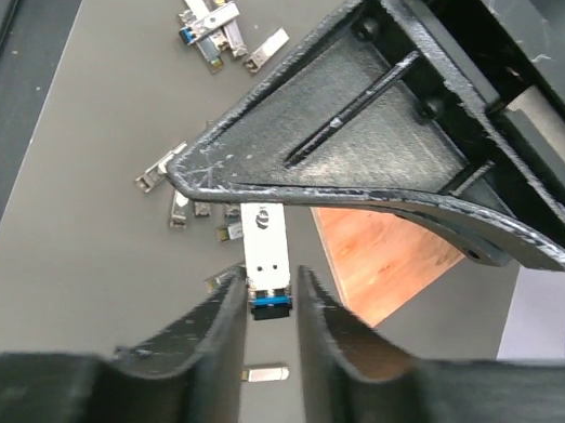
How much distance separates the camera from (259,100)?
0.419ft

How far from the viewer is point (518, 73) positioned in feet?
0.383

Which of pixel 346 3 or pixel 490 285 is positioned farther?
pixel 490 285

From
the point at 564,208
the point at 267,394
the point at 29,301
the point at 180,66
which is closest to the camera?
the point at 564,208

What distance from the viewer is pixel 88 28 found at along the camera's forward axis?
33.8 cm

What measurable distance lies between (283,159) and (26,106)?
0.284 meters

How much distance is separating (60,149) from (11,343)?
0.155 m

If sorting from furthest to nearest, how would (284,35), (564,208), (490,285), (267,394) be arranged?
(490,285)
(267,394)
(284,35)
(564,208)

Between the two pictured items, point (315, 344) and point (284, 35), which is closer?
point (315, 344)

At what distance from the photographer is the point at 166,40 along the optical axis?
0.369 metres

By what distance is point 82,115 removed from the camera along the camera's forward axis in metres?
0.340

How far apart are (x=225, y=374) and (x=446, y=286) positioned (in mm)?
578

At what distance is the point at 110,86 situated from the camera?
349 millimetres

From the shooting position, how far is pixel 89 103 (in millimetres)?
341

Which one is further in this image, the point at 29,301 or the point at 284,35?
the point at 284,35

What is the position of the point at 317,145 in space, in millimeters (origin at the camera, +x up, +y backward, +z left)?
(20, -128, -11)

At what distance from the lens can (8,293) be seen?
1.053 feet

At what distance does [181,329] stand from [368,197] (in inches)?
2.58

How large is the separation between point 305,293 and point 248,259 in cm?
2.2

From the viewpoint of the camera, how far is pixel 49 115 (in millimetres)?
328

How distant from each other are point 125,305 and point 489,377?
37.1cm

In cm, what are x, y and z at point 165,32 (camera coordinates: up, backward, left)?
(15.5, -36.8, 10.2)

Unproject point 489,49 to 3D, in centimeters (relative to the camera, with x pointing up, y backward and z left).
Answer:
(4.6, -11.9, -5.8)
